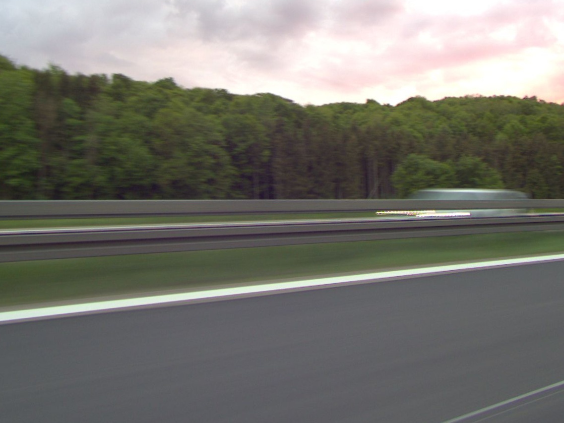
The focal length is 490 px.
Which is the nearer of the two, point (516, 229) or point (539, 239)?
point (516, 229)

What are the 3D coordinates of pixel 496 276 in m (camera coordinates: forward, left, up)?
(8.50, -3.58, -1.04)

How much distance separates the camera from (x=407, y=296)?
22.7 feet

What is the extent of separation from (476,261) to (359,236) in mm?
2691

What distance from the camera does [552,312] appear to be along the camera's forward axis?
20.8 ft

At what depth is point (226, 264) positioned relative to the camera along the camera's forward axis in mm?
8361

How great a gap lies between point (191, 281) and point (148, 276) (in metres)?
0.63

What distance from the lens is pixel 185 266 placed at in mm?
8295

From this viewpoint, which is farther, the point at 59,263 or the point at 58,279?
the point at 58,279

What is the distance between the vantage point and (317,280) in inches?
300

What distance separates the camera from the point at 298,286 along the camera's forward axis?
717cm

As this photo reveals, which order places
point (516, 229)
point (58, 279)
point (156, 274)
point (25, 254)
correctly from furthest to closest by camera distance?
point (516, 229), point (156, 274), point (58, 279), point (25, 254)

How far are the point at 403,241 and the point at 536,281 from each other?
2300 mm

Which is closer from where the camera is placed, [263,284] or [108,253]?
[108,253]

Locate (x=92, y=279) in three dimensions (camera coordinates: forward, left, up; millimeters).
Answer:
(6845, 2698, -927)

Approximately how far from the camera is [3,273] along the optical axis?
680cm

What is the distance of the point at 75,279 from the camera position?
23.6 ft

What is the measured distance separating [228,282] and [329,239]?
6.96 ft

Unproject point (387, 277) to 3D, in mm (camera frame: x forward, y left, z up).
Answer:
(8078, -1694, -1020)

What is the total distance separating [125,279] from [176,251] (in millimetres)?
946

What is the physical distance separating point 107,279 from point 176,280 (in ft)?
3.50

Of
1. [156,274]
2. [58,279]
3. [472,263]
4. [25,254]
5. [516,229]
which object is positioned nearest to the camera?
[25,254]

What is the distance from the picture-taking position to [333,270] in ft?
27.9
